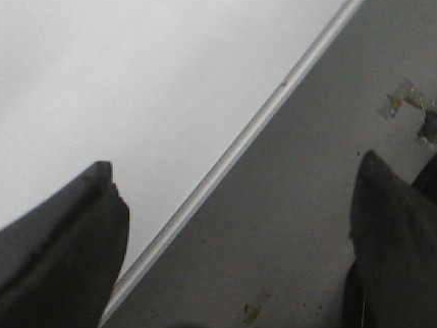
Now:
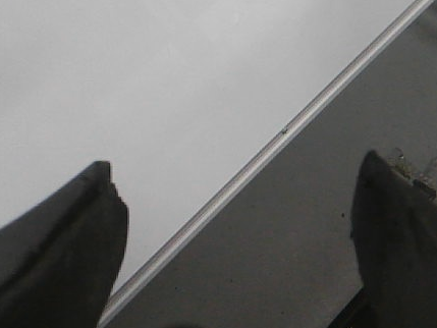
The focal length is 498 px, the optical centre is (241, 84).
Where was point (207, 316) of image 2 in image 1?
[237, 265]
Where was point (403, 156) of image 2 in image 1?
[413, 86]
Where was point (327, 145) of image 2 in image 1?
[335, 85]
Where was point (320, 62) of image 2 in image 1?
[312, 7]
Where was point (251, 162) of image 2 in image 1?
[253, 120]
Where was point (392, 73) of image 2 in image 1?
[394, 4]
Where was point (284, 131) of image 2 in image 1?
[284, 84]
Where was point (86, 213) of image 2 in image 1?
on the gripper
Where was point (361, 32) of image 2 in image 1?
out of view
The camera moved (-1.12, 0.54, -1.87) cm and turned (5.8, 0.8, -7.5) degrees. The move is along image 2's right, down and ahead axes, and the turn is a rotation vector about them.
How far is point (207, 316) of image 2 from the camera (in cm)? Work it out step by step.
Match in image 1: (237, 265)
Lens distortion: small
Corrected for the turn = (237, 265) rotated by (-5.8, -0.8, 7.5) degrees = (202, 322)
Parallax in y = 322 − 316 = 6 px, too small to triangulate
Depth ≈ 102.4 cm
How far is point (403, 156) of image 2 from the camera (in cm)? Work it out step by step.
Match in image 1: (413, 86)
Lens distortion: small
Corrected for the turn = (413, 86) rotated by (-5.8, -0.8, 7.5) degrees = (402, 158)
Parallax in y = 158 − 156 = 2 px, too small to triangulate
Depth ≈ 111.9 cm
